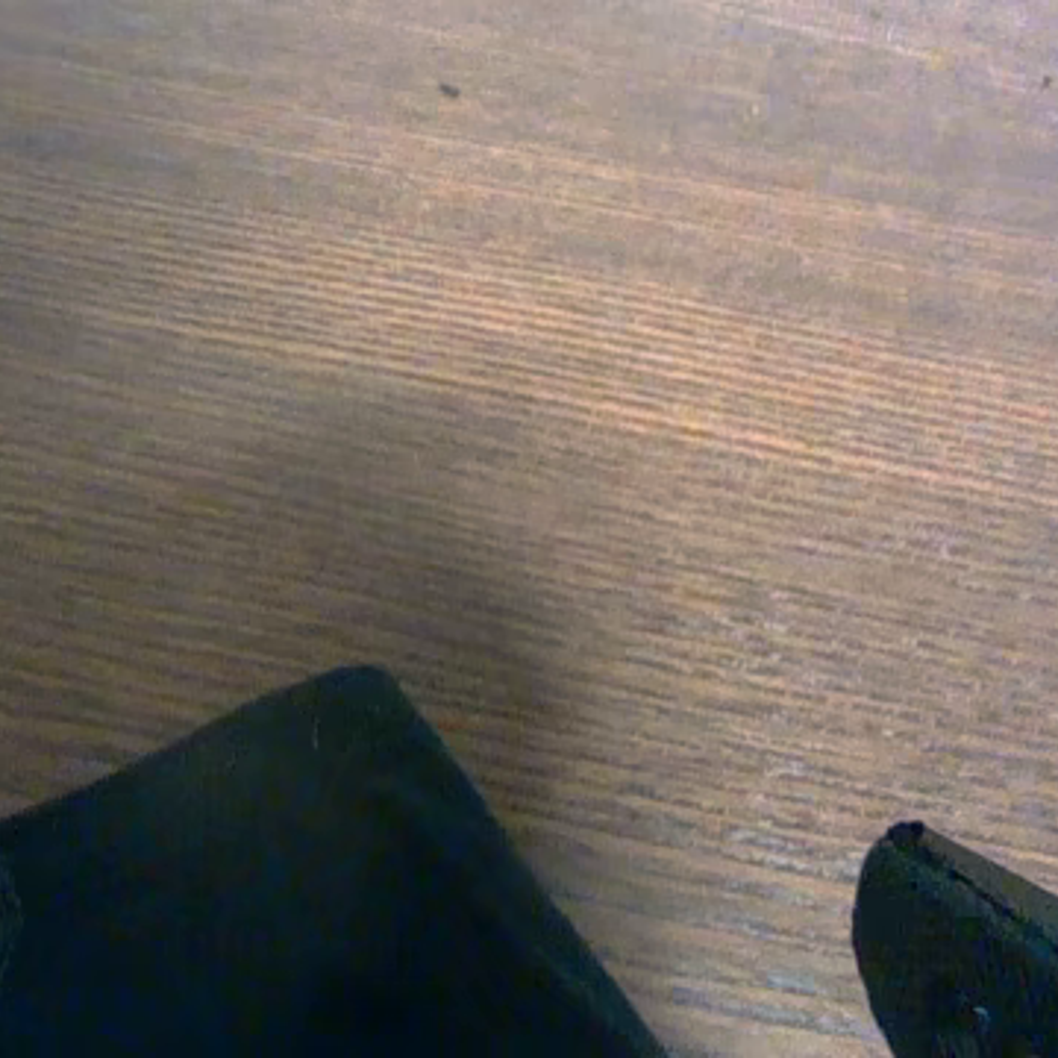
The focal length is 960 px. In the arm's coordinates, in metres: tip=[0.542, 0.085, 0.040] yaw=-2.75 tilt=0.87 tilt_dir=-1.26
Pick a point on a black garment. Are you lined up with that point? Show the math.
Black garment: pixel (283, 906)
Spot straight below the gripper: (400, 904)
Gap right in the picture: about -0.017 m
Gap up in the picture: about -0.001 m
Picture right, in the arm's axes = (cos(yaw), sin(yaw)) = (cos(-2.75), sin(-2.75)) = (-0.924, -0.382)
Picture up, in the arm's axes = (-sin(yaw), cos(yaw)) = (0.382, -0.924)
Move = gap right * picture right + gap up * picture up = -0.017 * (-0.924, -0.382) + (-0.001) * (0.382, -0.924) = (0.015, 0.007) m
New position = tip + move = (0.542, 0.085) + (0.015, 0.007) = (0.557, 0.092) m
Distance to move = sqrt(0.015^2 + 0.007^2) = 0.017 m
Lined up (within 0.02 m)? 0.017 < 0.02, so yes
